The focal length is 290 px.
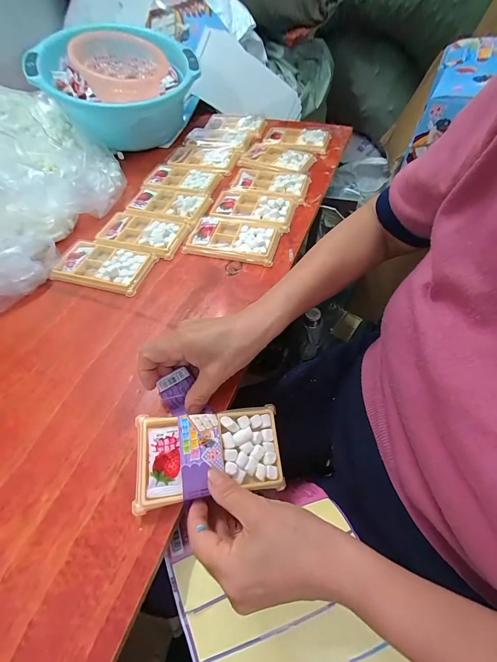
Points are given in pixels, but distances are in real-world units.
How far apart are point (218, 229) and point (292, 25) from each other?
753 millimetres

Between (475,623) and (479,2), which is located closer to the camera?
(475,623)

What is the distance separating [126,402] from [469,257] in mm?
329

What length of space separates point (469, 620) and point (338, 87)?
132.2 cm

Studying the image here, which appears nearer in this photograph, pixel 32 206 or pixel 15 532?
pixel 15 532

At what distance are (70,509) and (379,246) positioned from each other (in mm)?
409

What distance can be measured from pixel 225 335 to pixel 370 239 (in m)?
0.20

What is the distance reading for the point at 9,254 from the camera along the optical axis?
1.222ft

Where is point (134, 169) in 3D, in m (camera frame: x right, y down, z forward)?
(-0.229, -0.326, 0.585)

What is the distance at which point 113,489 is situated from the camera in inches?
10.37

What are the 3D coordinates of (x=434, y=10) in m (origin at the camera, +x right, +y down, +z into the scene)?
(0.516, -0.888, 0.805)

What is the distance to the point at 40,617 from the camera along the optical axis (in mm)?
215

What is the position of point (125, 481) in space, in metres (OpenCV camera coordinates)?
(-0.113, 0.139, 0.268)

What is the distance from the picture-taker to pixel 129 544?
239 mm

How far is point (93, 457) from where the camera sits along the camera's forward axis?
0.917 ft

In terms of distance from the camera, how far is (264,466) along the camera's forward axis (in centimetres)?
28.0

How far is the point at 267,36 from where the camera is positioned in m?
0.72

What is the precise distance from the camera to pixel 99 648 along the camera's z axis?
0.675 feet

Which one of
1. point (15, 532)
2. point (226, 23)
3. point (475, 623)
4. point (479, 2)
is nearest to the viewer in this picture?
point (475, 623)

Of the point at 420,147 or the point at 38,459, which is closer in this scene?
the point at 38,459

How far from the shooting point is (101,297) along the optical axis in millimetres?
398

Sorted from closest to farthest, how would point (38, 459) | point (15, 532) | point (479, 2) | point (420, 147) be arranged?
point (15, 532) → point (38, 459) → point (420, 147) → point (479, 2)

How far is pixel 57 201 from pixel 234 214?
0.27 metres
